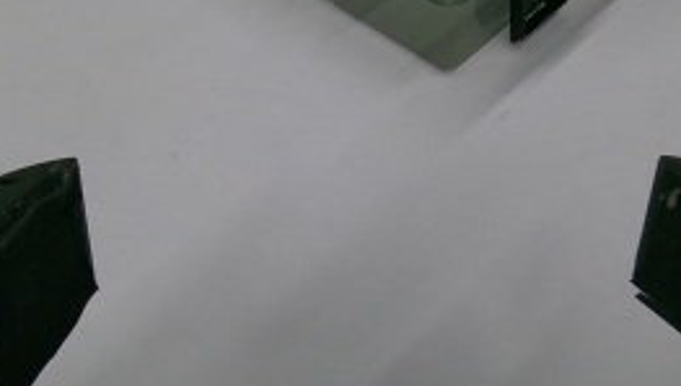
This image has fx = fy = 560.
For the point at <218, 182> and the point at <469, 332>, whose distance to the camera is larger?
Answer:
point at <218, 182>
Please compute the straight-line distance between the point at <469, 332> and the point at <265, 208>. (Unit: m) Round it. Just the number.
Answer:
0.07
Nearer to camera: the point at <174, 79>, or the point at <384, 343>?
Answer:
point at <384, 343>
